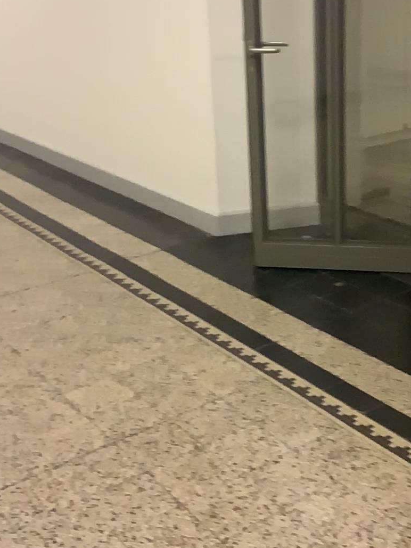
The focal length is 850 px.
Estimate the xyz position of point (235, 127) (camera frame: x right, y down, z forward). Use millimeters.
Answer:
(150, -755, 4345)

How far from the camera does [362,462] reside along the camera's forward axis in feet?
8.39

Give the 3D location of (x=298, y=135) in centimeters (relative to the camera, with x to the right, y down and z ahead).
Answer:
(48, -72, 437)

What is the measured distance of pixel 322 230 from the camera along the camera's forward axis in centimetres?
409

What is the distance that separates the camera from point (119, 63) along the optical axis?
4.96 m

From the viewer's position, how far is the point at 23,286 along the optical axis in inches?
158

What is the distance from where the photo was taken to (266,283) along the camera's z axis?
3.88 metres

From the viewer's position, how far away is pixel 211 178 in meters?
4.49

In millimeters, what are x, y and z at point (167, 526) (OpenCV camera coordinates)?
(-99, 669, 2349)

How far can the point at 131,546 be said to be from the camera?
2.29 m

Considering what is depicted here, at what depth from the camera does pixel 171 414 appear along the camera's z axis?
289cm

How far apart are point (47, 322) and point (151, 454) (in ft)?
3.73

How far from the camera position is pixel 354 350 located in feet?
10.6

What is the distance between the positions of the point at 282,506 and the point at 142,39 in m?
3.06
